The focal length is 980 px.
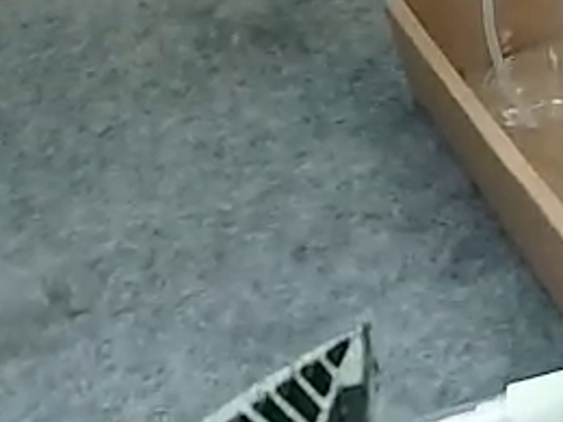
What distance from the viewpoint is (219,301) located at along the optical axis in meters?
0.296

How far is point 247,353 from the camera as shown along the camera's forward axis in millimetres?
279

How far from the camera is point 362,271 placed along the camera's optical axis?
28.8 cm

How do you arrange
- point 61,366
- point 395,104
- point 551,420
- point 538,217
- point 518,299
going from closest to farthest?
point 551,420 < point 538,217 < point 518,299 < point 61,366 < point 395,104

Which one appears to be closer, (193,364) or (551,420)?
(551,420)

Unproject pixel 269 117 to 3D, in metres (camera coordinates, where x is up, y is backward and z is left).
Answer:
(0.033, -0.351, 0.004)

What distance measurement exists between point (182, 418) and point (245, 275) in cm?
5.0

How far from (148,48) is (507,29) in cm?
15.2

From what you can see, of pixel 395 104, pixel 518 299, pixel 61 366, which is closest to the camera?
pixel 518 299

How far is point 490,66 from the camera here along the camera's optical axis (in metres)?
0.325

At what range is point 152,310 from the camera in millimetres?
301

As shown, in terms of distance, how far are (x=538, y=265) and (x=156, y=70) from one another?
0.629 feet

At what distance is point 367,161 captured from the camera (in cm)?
32.2

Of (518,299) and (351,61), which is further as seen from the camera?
(351,61)

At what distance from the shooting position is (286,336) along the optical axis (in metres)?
0.279

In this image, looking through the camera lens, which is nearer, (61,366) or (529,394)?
(529,394)

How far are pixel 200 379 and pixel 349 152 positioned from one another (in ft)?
0.310

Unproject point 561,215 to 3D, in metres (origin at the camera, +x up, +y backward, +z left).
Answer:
(-0.001, -0.227, -0.067)

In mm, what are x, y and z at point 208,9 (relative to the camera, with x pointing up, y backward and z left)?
(84, -412, 30)

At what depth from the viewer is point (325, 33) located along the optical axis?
379 millimetres

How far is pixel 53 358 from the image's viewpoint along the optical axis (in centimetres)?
30.0

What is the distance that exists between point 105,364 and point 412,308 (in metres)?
0.091

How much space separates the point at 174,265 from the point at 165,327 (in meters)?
0.025
